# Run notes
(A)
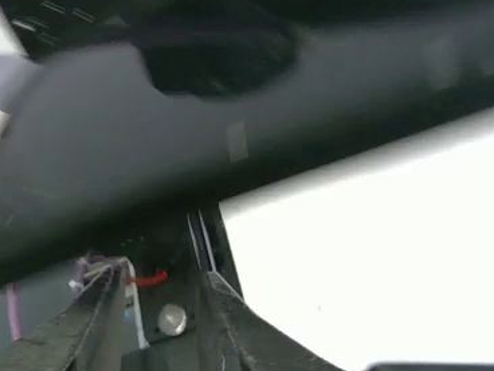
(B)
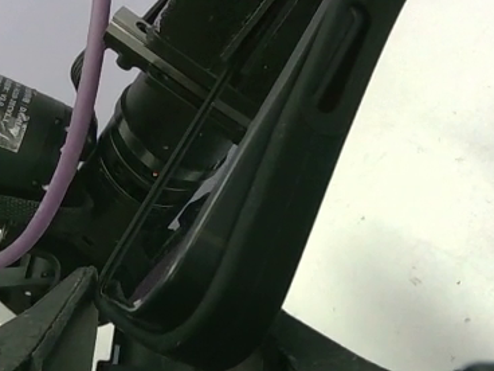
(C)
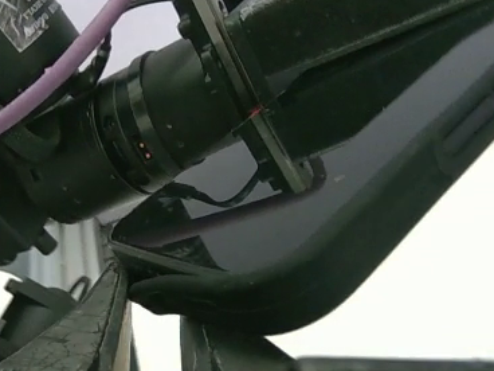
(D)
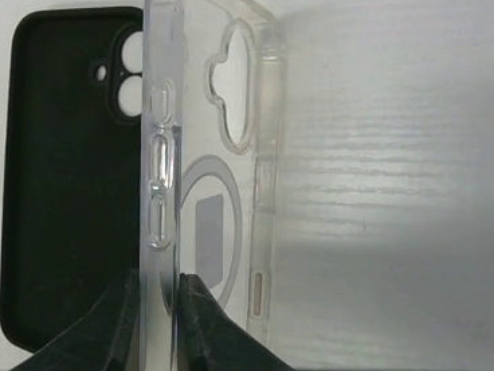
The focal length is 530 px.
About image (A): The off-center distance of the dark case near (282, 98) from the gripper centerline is 0.022m to the right.
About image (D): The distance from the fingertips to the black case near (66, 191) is 0.095m.
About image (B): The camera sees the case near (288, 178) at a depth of 0.087m.
